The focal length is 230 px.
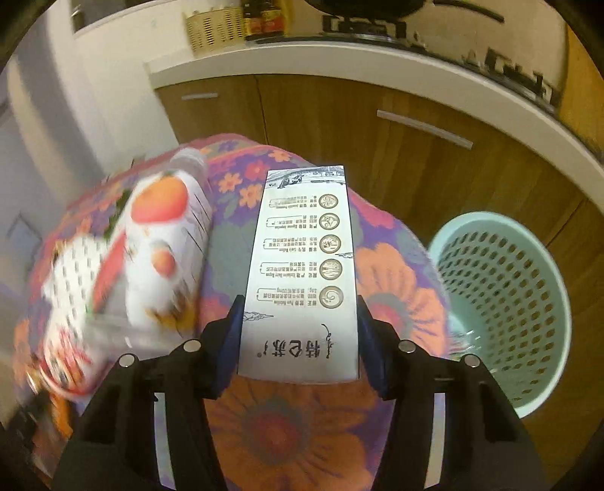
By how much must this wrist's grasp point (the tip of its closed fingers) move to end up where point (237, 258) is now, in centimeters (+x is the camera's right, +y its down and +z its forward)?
(-4.9, -2.7, 4.1)

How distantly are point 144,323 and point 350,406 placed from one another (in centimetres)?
11.6

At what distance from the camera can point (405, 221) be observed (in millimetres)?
422

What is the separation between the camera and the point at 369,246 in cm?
16.5

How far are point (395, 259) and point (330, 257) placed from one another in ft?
0.231

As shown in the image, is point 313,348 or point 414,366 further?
point 313,348

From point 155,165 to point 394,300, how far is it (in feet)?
1.102

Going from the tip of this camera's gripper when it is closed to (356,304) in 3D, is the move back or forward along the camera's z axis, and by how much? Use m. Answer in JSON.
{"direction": "back", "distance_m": 0.028}

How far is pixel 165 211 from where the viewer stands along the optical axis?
0.401 feet

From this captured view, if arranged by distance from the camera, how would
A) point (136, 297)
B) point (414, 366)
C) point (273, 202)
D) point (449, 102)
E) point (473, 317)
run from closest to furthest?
point (414, 366) < point (136, 297) < point (273, 202) < point (449, 102) < point (473, 317)

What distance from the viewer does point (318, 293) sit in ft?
0.346

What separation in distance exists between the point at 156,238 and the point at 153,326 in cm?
4.9

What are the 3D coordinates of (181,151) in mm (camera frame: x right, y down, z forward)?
(-113, -89, 186)

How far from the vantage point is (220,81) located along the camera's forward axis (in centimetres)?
37.3

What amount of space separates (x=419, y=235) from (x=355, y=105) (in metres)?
0.274

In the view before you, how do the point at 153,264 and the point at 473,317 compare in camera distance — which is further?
the point at 473,317

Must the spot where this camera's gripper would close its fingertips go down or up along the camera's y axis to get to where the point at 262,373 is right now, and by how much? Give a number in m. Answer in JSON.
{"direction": "down", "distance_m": 0.020}

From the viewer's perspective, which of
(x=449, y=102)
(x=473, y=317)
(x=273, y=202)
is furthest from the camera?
(x=473, y=317)

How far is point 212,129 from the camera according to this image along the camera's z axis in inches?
20.15

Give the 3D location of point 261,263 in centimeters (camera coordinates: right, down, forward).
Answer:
(-2.0, 0.9, 11.8)

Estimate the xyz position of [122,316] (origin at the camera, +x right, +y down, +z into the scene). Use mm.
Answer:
(-84, 33, 81)

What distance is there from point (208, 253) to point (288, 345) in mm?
112

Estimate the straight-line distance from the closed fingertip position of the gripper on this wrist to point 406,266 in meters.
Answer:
0.082

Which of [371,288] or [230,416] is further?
[371,288]

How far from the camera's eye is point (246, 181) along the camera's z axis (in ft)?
0.724

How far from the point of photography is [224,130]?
0.493 meters

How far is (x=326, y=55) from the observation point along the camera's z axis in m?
0.243
